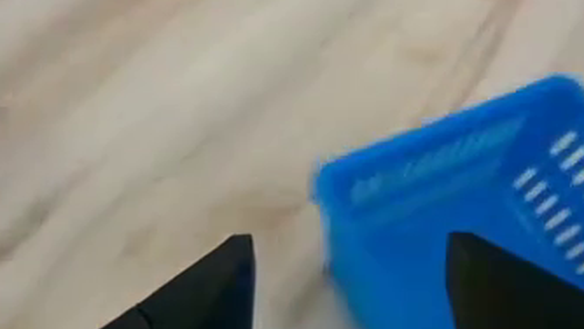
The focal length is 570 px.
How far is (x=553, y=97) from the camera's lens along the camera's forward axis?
208mm

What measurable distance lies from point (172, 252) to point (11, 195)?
6.5 centimetres

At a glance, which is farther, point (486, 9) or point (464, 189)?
point (486, 9)

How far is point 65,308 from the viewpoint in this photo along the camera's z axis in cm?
19.5

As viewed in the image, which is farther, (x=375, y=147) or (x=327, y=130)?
(x=327, y=130)

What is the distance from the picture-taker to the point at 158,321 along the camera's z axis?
0.07 meters

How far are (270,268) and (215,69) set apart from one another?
0.10 meters

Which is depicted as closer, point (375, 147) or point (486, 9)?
point (375, 147)

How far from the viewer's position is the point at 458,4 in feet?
0.98

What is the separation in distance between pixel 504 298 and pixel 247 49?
0.670 ft

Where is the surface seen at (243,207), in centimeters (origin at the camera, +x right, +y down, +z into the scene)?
(-1.9, 1.7, 22.4)

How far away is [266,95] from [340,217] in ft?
0.32

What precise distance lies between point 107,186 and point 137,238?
2.5cm

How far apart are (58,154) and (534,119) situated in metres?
0.19

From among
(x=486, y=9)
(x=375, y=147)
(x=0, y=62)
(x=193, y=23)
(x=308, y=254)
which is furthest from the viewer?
(x=486, y=9)

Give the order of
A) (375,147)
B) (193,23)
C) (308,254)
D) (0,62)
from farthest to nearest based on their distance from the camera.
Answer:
(193,23) → (0,62) → (308,254) → (375,147)

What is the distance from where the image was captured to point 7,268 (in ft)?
0.66

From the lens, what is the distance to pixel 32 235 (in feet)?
0.68

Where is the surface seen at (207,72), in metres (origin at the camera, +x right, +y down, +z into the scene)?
(-0.038, -0.041, 0.254)

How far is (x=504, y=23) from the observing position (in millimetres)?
298

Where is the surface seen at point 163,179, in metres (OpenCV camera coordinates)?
(-0.051, 0.006, 0.225)

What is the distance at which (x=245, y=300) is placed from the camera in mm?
93

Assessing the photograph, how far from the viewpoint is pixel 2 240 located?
0.20 metres
